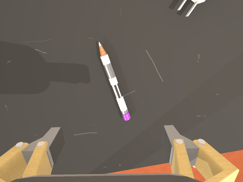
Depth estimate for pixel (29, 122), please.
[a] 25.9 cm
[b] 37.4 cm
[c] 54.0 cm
a

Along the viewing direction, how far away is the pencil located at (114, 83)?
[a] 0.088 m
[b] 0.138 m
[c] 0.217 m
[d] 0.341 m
c

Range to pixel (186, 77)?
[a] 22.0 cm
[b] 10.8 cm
a

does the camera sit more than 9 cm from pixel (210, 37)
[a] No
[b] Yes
b

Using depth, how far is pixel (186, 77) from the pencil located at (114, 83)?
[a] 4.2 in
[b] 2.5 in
a

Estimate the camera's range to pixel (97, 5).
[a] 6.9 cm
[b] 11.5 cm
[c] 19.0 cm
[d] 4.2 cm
c

